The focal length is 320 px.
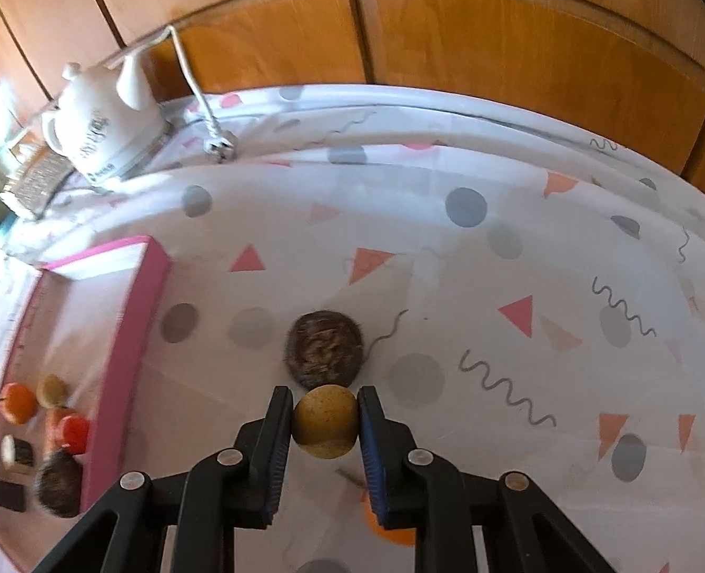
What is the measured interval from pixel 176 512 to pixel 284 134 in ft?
1.085

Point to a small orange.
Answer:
[394, 534]

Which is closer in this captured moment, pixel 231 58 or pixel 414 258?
pixel 414 258

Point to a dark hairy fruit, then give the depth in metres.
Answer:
(325, 348), 0.158 metres

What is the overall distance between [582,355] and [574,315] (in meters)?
0.027

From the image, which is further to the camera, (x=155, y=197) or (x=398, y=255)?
(x=155, y=197)

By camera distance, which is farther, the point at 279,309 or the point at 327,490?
the point at 279,309

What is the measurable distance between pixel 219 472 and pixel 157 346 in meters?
0.157

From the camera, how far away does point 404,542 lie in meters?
0.105

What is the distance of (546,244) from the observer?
199mm

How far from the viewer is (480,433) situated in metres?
0.146

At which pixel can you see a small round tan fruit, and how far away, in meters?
(325,421), 0.103 meters

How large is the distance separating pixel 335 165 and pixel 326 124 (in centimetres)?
9.5

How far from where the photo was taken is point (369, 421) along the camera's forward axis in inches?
3.76

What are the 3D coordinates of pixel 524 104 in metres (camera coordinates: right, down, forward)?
(0.177, -0.186, 0.257)

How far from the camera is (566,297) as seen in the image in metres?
0.180

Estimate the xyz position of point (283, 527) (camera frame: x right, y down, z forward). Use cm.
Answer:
(-3.2, 12.0, 12.6)

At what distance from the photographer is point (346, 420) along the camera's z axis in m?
0.105

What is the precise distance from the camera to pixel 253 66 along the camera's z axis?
1.050 ft

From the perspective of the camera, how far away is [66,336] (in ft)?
0.672
